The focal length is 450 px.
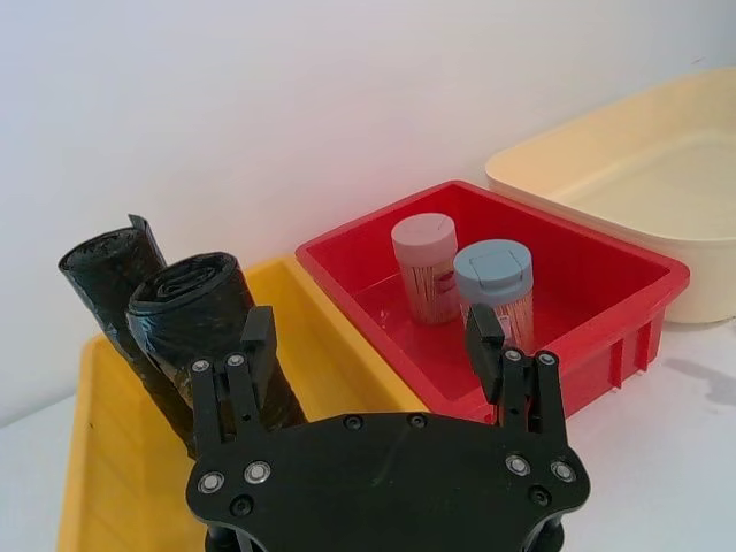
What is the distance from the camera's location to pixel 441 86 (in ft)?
1.606

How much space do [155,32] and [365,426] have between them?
37.7 centimetres

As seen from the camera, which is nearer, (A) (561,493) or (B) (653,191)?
(A) (561,493)

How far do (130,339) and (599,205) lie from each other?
487mm

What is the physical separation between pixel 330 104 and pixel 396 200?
130mm

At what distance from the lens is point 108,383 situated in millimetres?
353

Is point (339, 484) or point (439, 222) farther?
point (439, 222)

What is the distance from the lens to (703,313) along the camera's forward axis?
33.2 centimetres

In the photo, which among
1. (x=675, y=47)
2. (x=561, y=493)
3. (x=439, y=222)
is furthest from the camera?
(x=675, y=47)

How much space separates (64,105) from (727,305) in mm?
522

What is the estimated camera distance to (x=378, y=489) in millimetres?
101

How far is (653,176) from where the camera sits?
53.4cm

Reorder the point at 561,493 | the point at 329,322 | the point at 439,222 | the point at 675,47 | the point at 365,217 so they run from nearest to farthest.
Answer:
the point at 561,493
the point at 329,322
the point at 439,222
the point at 365,217
the point at 675,47

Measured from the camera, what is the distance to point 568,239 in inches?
13.78

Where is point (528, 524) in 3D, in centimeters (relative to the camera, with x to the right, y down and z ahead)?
(3.4, 5.2, 9.4)

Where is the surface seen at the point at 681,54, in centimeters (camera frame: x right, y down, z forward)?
(44.7, -31.8, 63.7)

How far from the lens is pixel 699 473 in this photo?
0.255 meters

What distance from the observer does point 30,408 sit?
427mm

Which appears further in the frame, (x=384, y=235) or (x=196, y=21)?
(x=384, y=235)

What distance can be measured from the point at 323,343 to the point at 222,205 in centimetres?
16.6

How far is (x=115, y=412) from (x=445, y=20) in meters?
0.474

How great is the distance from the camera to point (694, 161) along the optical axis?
0.541 metres

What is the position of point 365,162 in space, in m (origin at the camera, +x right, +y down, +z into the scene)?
(-0.002, -0.122, 0.482)
